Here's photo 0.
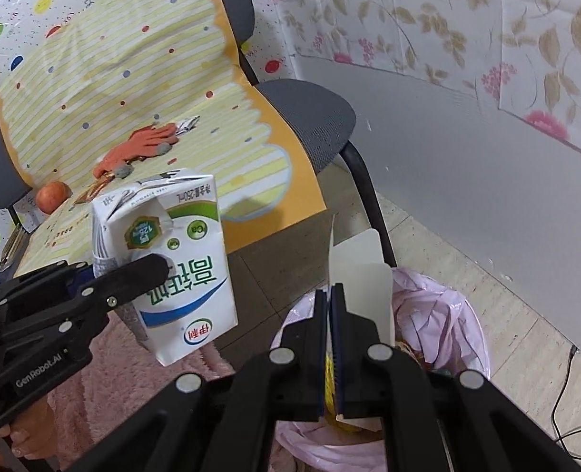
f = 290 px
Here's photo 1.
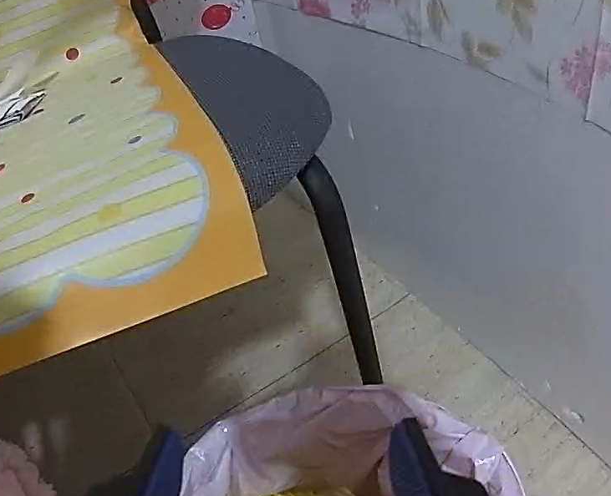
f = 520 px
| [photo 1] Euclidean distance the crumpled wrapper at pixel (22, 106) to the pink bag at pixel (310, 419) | 38.3 cm |
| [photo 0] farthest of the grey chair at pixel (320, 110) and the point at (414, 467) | the grey chair at pixel (320, 110) |
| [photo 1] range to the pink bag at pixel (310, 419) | 38.1 cm |
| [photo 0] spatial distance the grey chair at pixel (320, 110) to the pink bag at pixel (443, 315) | 30.1 cm |
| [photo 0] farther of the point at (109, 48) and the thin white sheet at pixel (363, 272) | the point at (109, 48) |
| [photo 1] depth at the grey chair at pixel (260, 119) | 31.7 cm |
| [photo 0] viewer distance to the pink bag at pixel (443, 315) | 33.0 cm |
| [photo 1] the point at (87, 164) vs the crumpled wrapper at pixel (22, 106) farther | the crumpled wrapper at pixel (22, 106) |
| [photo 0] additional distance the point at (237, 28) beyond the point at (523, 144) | 13.5 cm |
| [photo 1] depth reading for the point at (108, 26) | 53.9 cm |
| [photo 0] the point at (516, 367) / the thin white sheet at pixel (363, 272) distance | 57.8 cm |
